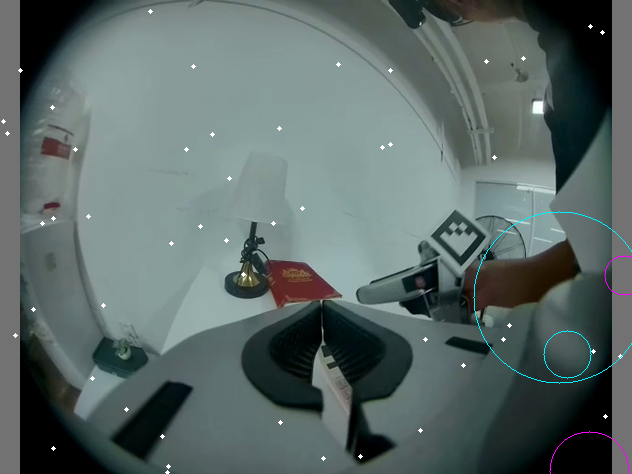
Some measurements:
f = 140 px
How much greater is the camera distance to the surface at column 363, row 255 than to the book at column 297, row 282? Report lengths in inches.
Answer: Approximately 13.5 inches.
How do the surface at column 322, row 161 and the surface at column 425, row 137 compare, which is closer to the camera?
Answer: The surface at column 322, row 161.
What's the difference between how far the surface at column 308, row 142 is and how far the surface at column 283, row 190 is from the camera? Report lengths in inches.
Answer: Approximately 6.3 inches.
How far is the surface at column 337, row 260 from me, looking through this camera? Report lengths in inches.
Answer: Approximately 26.8 inches.
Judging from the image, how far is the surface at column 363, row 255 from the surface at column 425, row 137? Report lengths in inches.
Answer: Approximately 50.6 inches.
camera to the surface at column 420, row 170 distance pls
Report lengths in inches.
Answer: Approximately 37.3 inches.
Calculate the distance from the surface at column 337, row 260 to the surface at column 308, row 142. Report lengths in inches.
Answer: Approximately 21.8 inches.
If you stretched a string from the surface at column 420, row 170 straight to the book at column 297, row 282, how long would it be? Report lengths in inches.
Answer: Approximately 49.9 inches.
